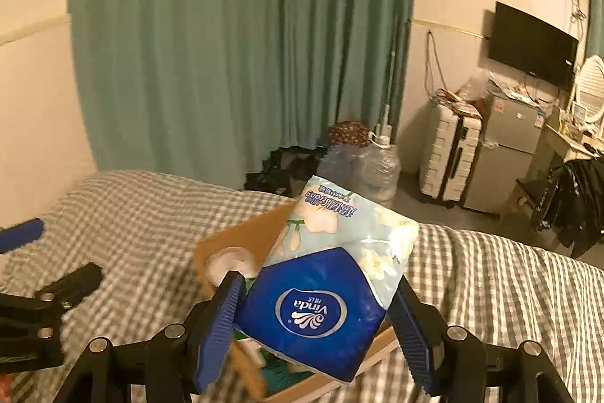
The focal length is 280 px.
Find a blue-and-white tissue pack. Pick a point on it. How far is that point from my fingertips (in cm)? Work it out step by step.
Where the fingertips would meet: pixel (318, 280), depth ≈ 12.9 cm
Blue-and-white tissue pack: pixel (317, 302), depth ≈ 9.3 cm
Forward = object depth − fingertip depth = 9.3 − 12.9 = -3.6 cm
Right of the fingertips ≈ -0.1 cm
Down from the fingertips ≈ -0.2 cm
Total distance = √(forward² + right² + down²) = √((-3.6)² + (-0.1)² + (-0.2)²) = 3.6 cm
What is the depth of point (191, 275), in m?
0.421
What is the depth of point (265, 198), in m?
0.570
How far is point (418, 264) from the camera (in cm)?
41.2
